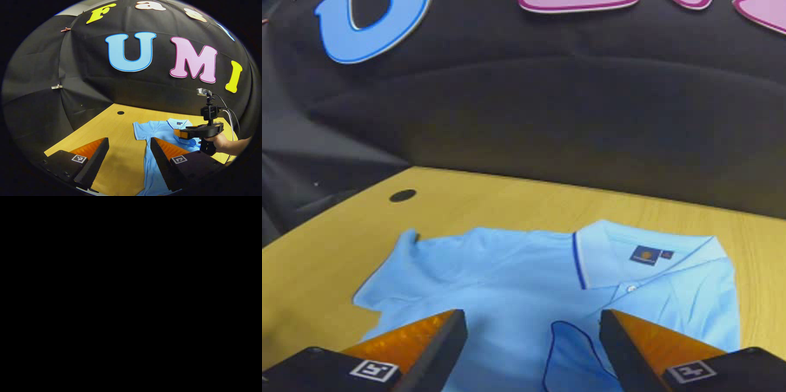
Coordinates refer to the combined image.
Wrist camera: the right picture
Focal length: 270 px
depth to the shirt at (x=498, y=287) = 25 cm
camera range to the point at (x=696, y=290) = 21 cm
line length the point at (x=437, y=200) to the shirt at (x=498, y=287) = 26 cm
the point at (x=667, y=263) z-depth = 26 cm
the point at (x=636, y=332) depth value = 10 cm
